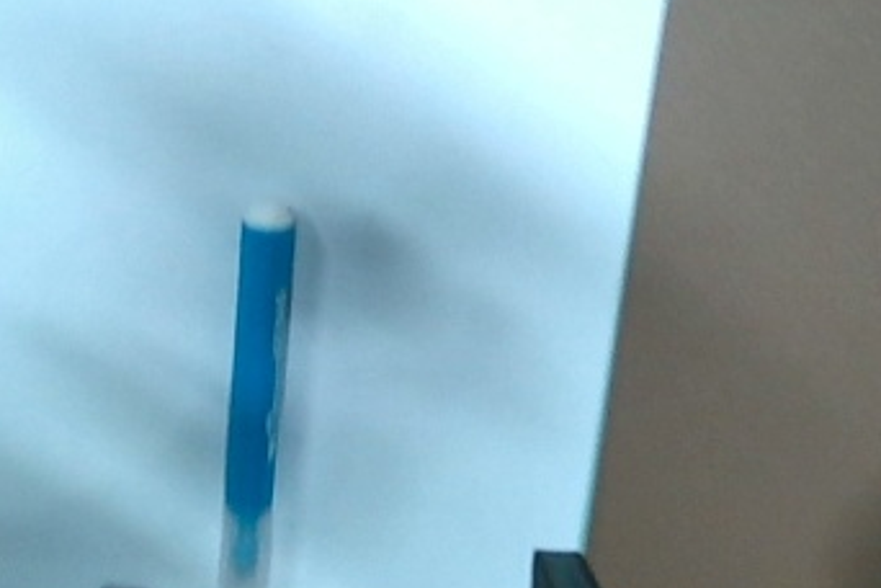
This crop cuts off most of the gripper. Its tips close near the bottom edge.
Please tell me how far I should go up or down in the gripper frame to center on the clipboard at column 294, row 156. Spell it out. Six centimetres up.
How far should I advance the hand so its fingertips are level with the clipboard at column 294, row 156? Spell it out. Fourteen centimetres.
